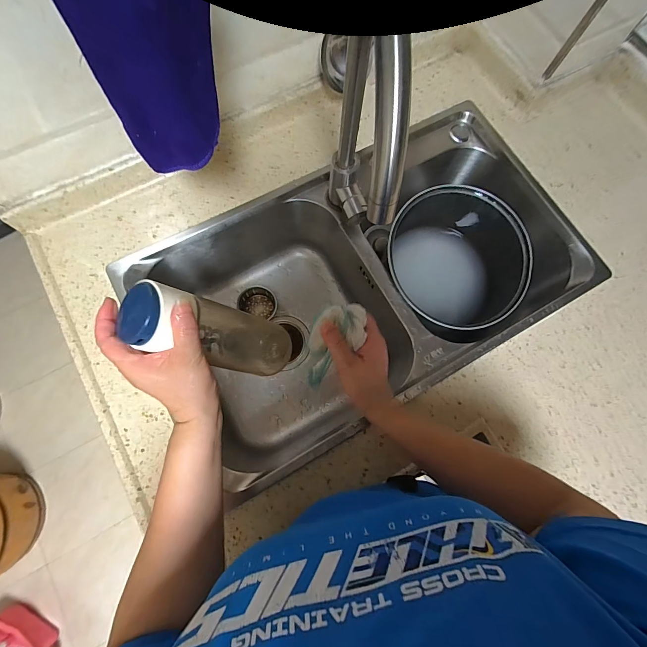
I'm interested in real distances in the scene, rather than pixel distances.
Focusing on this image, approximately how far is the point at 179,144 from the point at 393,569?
1.208 feet

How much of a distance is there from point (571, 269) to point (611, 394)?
19.8 cm

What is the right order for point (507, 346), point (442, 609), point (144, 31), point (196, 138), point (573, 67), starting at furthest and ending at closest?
point (573, 67)
point (507, 346)
point (196, 138)
point (144, 31)
point (442, 609)

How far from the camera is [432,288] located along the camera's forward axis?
27.37 inches

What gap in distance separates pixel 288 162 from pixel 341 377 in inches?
15.50

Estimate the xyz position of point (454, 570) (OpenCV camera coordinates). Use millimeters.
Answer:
(76, 143, 187)

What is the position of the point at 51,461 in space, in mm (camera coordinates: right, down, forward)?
(-984, 502, 1171)

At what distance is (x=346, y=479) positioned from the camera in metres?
0.430

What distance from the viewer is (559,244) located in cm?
53.9

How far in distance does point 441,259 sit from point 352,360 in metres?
0.409

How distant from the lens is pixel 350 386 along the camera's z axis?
1.154 feet

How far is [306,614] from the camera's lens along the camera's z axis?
0.184 metres

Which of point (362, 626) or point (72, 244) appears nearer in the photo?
point (362, 626)

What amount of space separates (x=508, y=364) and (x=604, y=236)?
0.279 m

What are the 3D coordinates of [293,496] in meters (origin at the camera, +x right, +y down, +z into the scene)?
(-0.039, 0.225, 0.421)

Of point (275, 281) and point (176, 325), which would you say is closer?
point (176, 325)

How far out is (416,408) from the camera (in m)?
0.453

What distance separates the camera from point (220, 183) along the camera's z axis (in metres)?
0.533

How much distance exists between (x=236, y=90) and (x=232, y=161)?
0.327 feet

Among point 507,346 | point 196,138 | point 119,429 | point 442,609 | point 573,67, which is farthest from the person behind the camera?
point 573,67

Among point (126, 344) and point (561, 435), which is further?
point (561, 435)

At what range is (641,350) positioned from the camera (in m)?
0.486

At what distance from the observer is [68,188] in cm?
47.4
